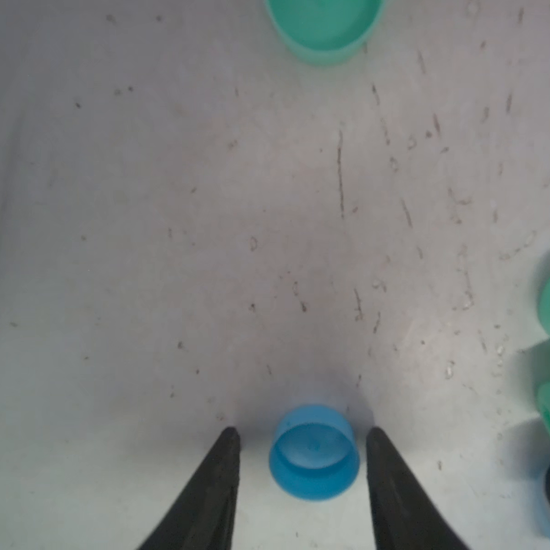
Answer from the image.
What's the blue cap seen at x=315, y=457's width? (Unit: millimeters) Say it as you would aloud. twenty-seven millimetres
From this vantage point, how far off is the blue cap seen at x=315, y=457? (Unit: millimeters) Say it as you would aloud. ninety-six millimetres
